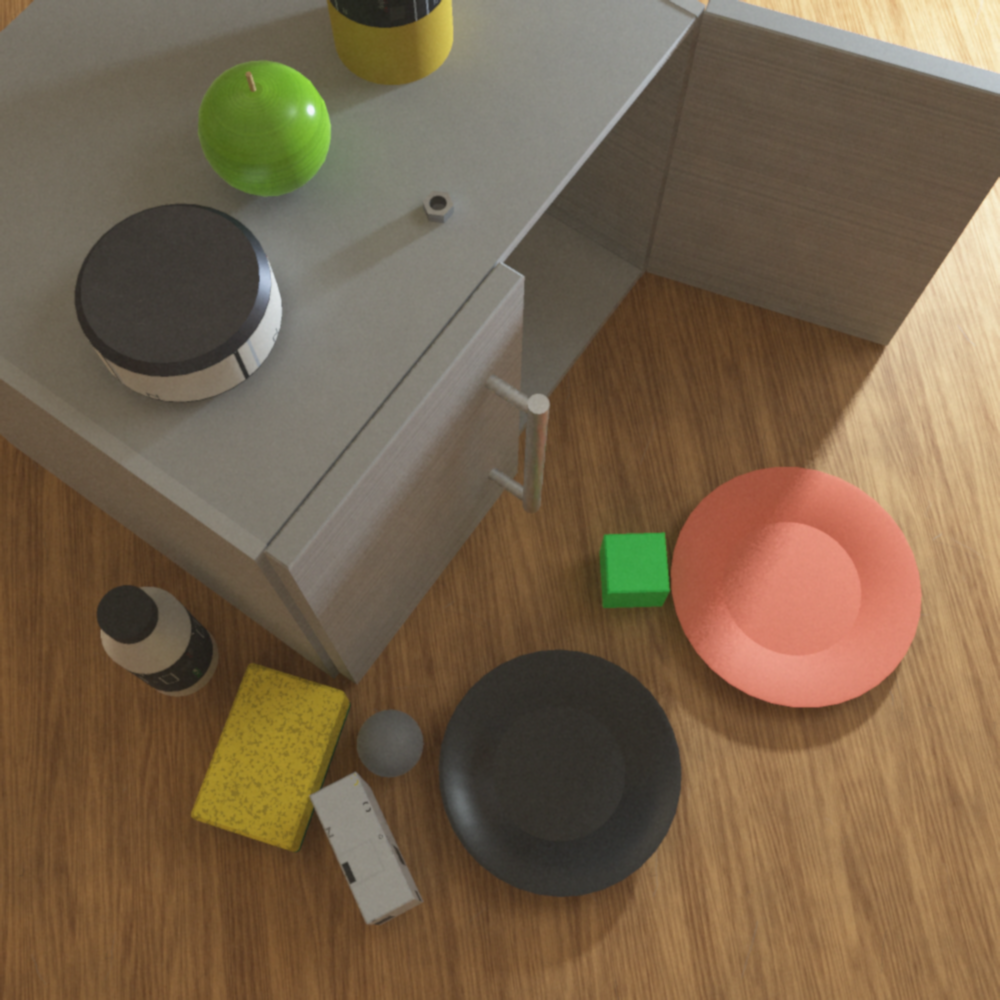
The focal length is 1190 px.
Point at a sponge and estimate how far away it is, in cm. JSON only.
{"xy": [272, 757], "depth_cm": 69.7}
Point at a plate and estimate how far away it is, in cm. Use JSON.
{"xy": [796, 587], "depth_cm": 76.4}
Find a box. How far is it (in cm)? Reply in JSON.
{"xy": [366, 850], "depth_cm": 63.8}
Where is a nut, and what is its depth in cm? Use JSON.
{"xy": [438, 199], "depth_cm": 56.3}
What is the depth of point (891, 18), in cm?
92.3
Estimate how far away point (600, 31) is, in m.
0.601
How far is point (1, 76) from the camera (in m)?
0.592
